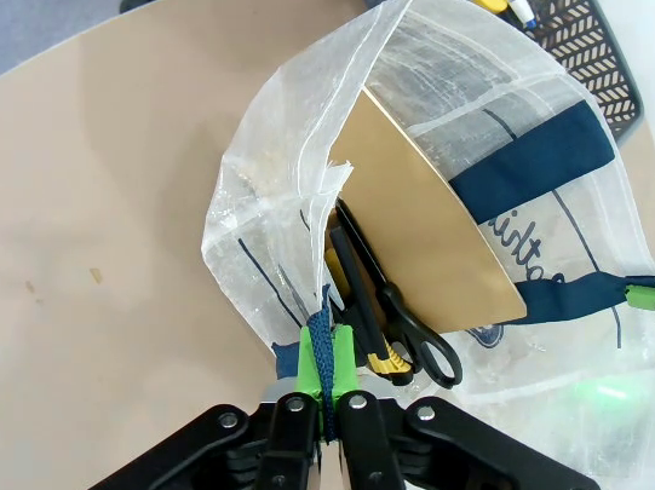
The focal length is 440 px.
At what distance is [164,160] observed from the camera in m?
0.34

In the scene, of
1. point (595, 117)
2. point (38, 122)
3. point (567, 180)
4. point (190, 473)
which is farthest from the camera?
point (38, 122)

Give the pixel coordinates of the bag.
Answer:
[536, 70]

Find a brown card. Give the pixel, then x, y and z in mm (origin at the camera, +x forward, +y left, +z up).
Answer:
[441, 229], at (272, -72, 10)

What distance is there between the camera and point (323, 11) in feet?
1.28

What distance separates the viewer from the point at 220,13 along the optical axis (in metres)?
0.35

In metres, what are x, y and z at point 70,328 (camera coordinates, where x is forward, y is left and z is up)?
(0.302, 0.203, -0.067)

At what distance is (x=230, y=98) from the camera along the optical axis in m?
0.36

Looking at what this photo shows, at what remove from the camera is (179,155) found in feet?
1.11

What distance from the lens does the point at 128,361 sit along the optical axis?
319mm

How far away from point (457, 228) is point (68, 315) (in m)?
0.29

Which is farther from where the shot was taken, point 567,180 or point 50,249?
point 50,249

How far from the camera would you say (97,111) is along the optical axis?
31.3cm

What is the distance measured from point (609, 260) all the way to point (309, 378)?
8.68 inches

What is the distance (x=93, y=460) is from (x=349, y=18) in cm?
47.4

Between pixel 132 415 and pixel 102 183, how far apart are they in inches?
7.44

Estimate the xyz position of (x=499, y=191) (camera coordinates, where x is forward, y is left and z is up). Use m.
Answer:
(0.251, -0.104, 0.032)

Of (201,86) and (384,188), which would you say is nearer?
(384,188)

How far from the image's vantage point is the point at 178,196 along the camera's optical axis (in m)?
0.34
